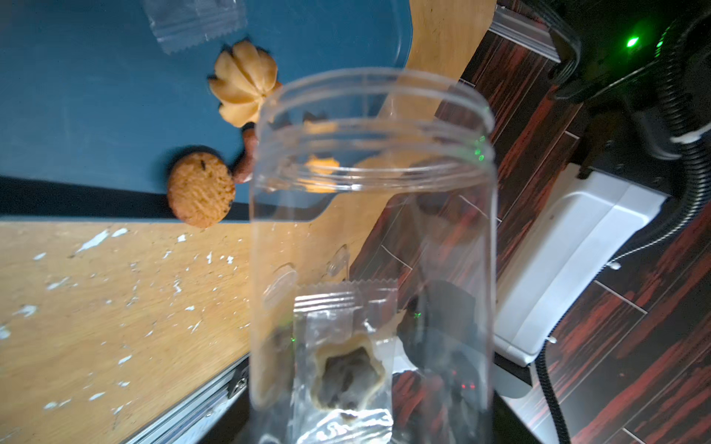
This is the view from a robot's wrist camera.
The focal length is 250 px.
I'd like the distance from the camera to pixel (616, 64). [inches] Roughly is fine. Its depth is about 6 inches.
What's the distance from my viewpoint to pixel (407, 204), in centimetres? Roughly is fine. Maybe 7 centimetres.
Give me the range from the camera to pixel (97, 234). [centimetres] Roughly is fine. 13 centimetres or so.
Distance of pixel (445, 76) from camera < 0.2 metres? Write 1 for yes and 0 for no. 0
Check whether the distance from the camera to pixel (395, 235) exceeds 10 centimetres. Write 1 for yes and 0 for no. 0
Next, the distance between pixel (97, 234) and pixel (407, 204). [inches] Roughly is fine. Straight line: 6 inches.
